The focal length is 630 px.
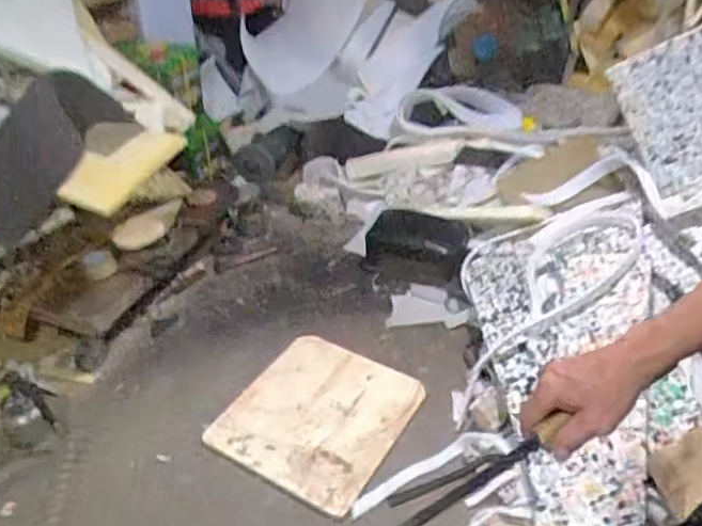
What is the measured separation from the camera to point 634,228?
6.199 ft

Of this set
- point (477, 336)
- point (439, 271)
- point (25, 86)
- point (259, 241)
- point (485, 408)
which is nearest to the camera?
point (25, 86)

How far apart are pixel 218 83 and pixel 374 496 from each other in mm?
1921

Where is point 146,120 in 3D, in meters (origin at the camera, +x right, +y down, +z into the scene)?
(-0.682, -0.479, 2.092)

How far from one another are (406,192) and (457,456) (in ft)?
4.359

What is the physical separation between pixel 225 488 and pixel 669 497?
96.9cm

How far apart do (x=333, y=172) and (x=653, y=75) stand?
1.246 m

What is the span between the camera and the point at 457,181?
2.538 metres

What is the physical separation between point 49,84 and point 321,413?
1.053 m

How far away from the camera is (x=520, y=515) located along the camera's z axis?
55.65 inches

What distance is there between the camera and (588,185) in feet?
7.139

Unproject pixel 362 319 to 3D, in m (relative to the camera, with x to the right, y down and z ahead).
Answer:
(0.038, 0.184, 2.061)

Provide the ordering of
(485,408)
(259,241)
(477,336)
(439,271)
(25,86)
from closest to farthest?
(25,86) < (485,408) < (477,336) < (439,271) < (259,241)

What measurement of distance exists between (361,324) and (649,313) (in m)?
0.845

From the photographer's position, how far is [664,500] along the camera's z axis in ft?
4.435

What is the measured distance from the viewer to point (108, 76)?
1858 millimetres

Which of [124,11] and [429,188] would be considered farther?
[429,188]

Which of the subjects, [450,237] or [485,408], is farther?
[450,237]

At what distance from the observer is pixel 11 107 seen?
1458mm

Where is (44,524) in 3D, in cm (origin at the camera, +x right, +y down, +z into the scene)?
(-72.1, 61.5, 150.0)

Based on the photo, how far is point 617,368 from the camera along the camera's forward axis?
55.7cm

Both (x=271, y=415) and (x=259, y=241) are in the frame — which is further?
(x=259, y=241)

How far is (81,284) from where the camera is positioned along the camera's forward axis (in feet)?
5.967
